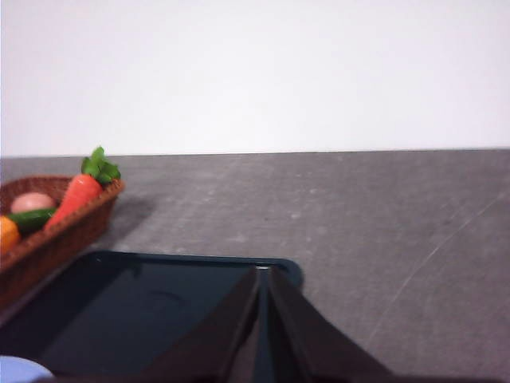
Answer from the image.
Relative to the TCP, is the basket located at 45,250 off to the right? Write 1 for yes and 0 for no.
0
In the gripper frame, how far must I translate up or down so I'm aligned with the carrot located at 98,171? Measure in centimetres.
Down 8.1 cm.
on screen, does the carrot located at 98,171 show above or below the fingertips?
Above.
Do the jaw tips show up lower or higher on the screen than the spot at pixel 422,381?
Higher.
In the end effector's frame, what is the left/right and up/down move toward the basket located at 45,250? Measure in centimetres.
Left 23.0 cm, down 12.7 cm.
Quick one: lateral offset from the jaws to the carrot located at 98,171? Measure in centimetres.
Left 22.0 cm.
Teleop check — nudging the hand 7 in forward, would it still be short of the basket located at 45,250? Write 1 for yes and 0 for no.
1
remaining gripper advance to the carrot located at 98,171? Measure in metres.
0.360 m.
